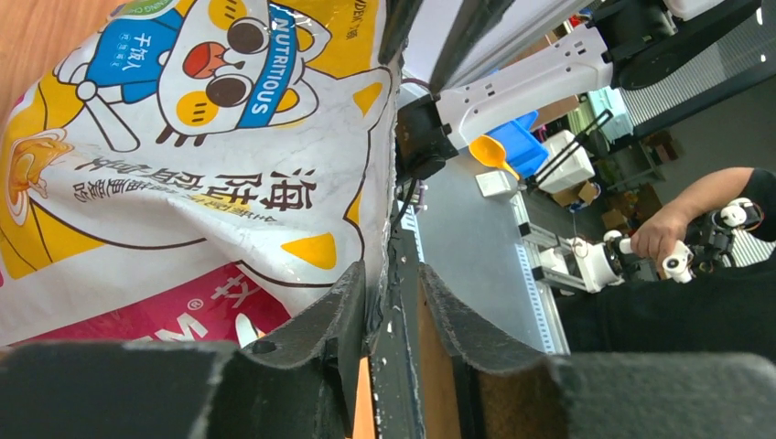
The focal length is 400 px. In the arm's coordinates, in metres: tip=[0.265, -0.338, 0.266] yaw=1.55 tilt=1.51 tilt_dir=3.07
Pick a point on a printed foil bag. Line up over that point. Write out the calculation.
Printed foil bag: pixel (198, 162)
Spot straight below the gripper: (383, 273)
Error right in the picture ≈ -0.063 m
Error up in the picture ≈ 0.070 m
Picture right, in the arm's axes = (cos(yaw), sin(yaw)) = (cos(1.55), sin(1.55)) = (0.021, 1.000)
Picture up, in the arm's axes = (-sin(yaw), cos(yaw)) = (-1.000, 0.021)
Move = error right × picture right + error up × picture up = -0.063 × (0.021, 1.000) + 0.070 × (-1.000, 0.021) = (-0.071, -0.062) m
Target = tip + move = (0.265, -0.338) + (-0.071, -0.062) = (0.194, -0.400) m
Distance to move = √((-0.071)² + (-0.062)²) = 0.094 m
Lined up already (within 0.02 m)? 0.094 ≥ 0.02, so no
